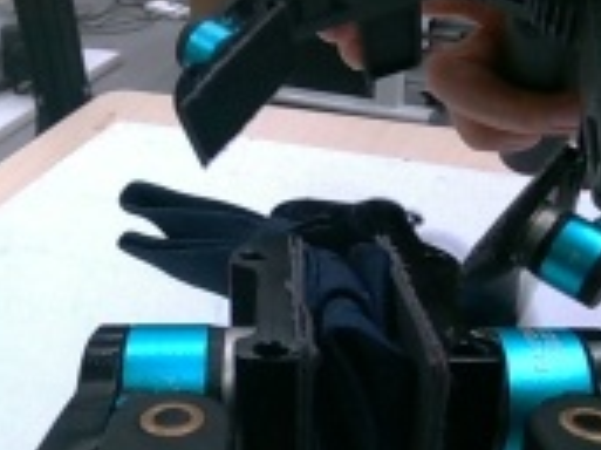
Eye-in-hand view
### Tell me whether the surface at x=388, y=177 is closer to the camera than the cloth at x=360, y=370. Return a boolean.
False

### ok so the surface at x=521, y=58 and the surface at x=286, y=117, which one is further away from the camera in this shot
The surface at x=286, y=117.

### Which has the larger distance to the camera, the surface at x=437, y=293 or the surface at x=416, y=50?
The surface at x=416, y=50.

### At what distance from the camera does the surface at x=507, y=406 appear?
Roughly 81mm.

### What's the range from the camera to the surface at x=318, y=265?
Roughly 123mm.

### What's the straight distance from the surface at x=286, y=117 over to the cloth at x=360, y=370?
Roughly 585mm.

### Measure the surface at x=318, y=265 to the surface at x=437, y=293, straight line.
Roughly 30mm.

